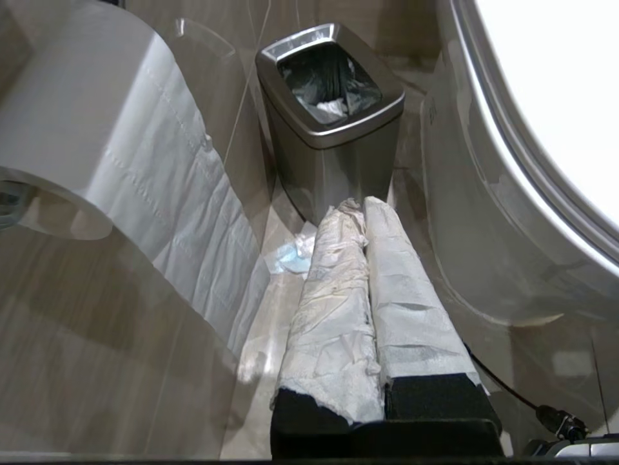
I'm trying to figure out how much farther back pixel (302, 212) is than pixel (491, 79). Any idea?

0.396 m

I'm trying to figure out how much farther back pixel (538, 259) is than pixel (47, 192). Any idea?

0.244 m

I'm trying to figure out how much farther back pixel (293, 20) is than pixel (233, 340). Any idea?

0.566 m

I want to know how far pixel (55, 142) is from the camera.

0.178 m

